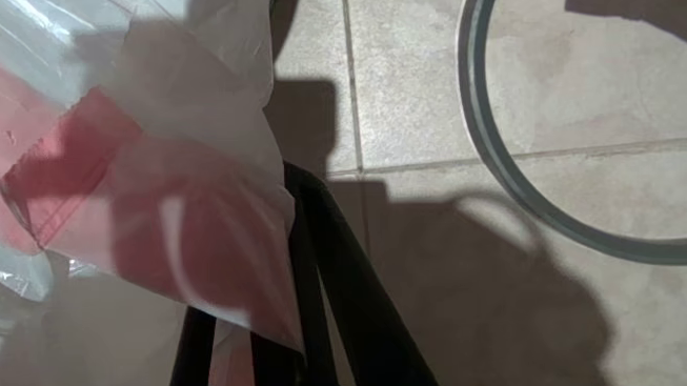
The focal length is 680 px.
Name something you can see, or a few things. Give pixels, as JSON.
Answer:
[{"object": "grey hoop", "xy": [483, 134]}]

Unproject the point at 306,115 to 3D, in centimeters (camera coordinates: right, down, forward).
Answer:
(-2.6, -5.1, 45.3)

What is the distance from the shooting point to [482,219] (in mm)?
466

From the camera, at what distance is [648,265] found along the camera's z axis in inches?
18.60

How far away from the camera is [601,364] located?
48.2cm

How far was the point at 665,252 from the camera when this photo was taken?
0.461 m

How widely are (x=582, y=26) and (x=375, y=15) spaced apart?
0.125 metres

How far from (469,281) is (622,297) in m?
0.096

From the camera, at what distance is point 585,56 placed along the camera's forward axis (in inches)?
17.82

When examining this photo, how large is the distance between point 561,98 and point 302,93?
16.1cm

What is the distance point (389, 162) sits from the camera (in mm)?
459

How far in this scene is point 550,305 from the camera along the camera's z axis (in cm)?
47.5

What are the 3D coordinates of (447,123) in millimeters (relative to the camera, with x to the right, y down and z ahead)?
(64, -44, 456)

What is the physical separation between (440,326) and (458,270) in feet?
0.132

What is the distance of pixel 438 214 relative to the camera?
46.5 centimetres
